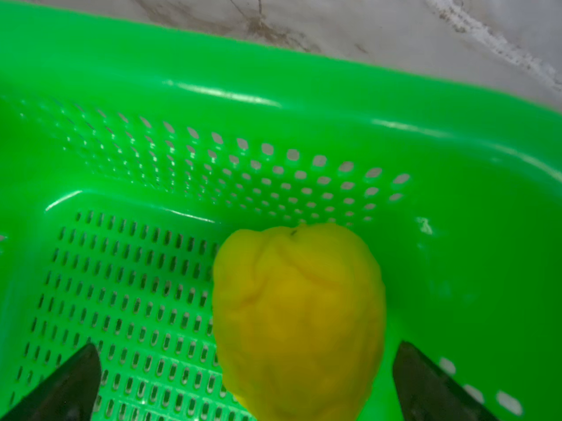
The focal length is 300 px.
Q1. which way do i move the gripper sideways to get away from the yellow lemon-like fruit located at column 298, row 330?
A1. left

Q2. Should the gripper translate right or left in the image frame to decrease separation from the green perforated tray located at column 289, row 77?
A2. right

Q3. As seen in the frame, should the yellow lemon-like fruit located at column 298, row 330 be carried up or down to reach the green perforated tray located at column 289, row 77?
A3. up

